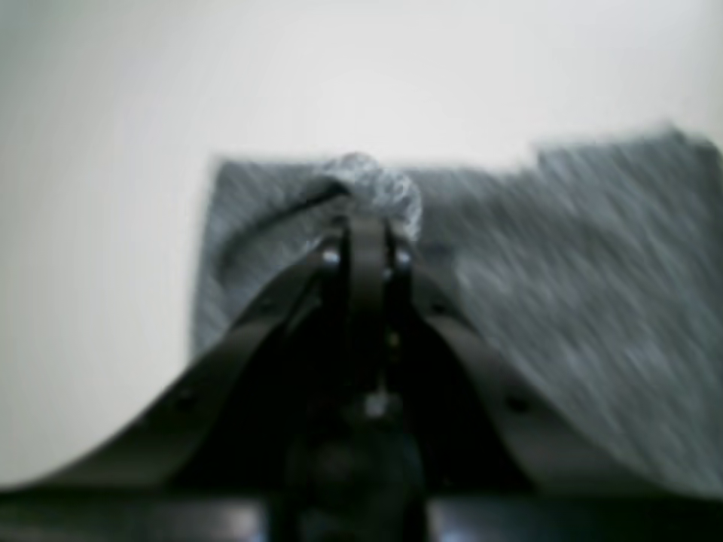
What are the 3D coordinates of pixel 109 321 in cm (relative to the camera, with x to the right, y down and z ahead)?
(-13.0, 2.6, 21.1)

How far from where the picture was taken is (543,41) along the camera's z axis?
14.7cm

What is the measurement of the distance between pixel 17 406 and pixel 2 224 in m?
0.11

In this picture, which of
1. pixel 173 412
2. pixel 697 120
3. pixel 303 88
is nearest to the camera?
pixel 173 412

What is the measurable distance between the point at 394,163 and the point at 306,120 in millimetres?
49

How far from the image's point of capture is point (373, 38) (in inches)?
6.82

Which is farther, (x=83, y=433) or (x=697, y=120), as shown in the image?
(x=83, y=433)

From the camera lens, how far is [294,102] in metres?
0.18

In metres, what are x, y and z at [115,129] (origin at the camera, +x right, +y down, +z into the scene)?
(-0.136, -0.078, 0.226)

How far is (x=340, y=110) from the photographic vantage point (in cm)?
17.5

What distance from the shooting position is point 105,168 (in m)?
0.23

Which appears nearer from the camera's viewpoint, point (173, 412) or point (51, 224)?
point (173, 412)

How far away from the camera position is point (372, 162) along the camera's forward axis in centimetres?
16.2

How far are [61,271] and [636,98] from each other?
0.924 feet

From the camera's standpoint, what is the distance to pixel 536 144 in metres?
0.14

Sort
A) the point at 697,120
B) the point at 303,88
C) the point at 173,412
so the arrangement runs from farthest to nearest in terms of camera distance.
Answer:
1. the point at 303,88
2. the point at 697,120
3. the point at 173,412

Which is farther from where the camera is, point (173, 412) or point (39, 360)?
point (39, 360)

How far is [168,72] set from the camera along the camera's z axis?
216mm

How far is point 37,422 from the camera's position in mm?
223

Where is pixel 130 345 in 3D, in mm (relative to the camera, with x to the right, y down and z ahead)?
(-115, 37, 204)

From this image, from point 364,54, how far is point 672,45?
11.0 centimetres

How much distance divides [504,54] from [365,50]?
2.27 inches

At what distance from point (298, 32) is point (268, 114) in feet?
0.13
